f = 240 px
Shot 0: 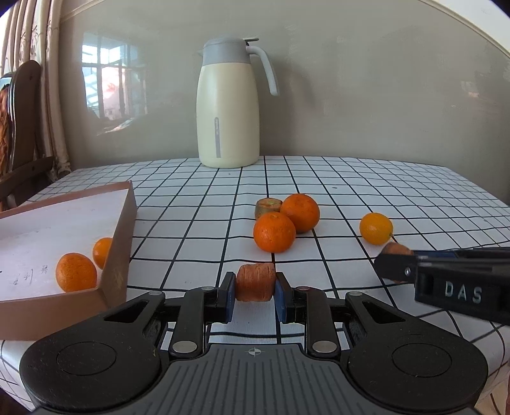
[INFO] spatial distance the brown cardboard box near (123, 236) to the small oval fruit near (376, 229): 24.8 centimetres.
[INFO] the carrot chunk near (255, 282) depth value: 13.5 centimetres.
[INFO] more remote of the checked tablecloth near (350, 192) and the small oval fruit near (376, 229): The checked tablecloth.
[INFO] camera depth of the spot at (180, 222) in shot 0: 28.0 centimetres.
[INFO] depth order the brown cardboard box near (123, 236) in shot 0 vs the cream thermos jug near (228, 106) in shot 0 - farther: The cream thermos jug.
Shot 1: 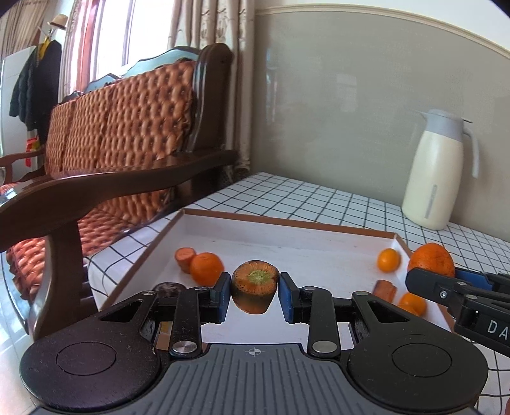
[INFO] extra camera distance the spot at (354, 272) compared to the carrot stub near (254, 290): 17.0 centimetres.
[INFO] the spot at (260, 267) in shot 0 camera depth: 14.2 centimetres.
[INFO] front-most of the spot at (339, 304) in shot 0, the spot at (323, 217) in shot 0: The spot at (339, 304) in shot 0.
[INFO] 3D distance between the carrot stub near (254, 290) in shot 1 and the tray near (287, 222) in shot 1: 21.2 centimetres.
